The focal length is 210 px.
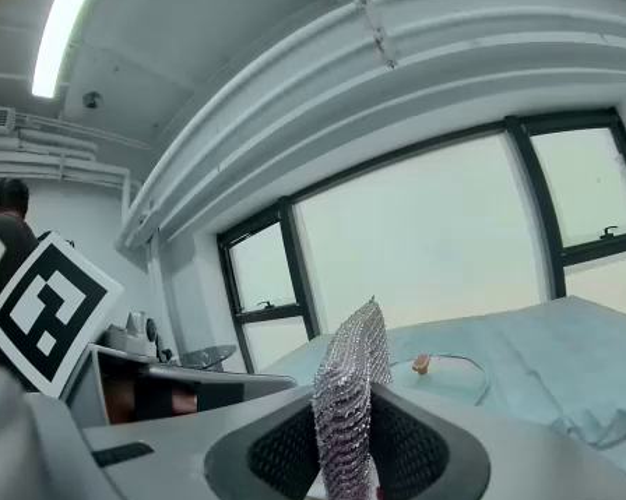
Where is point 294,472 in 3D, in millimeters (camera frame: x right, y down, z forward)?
(-12, 87, 57)

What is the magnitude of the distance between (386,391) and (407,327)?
99.6 cm

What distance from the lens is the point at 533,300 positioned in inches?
31.77

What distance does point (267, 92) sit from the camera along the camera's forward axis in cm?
99.5

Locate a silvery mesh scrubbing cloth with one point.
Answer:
[347,402]

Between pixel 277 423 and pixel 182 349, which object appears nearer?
pixel 277 423

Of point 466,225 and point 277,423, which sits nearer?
point 277,423

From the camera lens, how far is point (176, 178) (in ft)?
4.986

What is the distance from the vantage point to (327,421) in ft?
0.213

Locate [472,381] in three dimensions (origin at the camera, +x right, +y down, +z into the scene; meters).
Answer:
(0.358, 0.296, 0.333)

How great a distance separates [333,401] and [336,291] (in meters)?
1.531

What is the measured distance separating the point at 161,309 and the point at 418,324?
2.637 meters

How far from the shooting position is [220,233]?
2.280 metres

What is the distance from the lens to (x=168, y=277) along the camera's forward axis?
235.8cm

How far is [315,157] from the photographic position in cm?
128.8

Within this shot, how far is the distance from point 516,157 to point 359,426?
1575 mm

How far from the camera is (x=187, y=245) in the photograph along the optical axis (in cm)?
214.6

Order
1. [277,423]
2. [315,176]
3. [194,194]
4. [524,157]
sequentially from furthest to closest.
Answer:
[194,194] → [315,176] → [524,157] → [277,423]
